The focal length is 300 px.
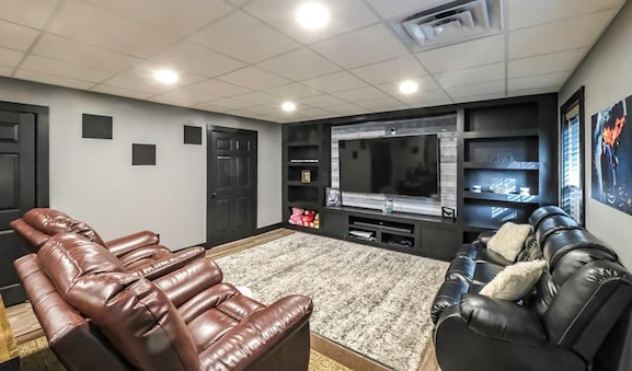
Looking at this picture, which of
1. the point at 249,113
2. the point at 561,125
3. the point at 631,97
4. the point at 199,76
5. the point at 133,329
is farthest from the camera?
the point at 249,113

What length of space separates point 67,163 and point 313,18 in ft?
10.9

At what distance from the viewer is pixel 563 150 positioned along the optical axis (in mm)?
3320

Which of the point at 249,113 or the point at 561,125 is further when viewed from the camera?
the point at 249,113

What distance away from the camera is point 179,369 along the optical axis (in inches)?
39.5

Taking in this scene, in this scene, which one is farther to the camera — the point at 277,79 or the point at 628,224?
the point at 277,79

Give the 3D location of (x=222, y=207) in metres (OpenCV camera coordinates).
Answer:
(-1.62, 0.38, 5.11)

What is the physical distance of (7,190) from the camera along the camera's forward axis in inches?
117

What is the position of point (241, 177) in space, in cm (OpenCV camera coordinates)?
(-137, -14, 540)

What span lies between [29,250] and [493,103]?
4.89 metres

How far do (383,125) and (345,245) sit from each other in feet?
7.13

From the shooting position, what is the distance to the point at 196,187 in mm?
4716

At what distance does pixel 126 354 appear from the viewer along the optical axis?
3.04 ft

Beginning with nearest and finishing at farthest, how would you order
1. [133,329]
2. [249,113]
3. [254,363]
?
[133,329] < [254,363] < [249,113]

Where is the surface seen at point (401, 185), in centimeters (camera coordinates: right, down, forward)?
(137, 0, 480)

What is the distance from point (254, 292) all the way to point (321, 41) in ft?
8.26

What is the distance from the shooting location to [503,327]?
1.67 meters

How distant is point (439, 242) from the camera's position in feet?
14.2

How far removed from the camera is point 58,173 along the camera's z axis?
327cm

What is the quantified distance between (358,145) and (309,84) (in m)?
2.25

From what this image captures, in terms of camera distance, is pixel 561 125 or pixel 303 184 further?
pixel 303 184

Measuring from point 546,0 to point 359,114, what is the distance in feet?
11.5

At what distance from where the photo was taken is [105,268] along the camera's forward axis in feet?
3.35
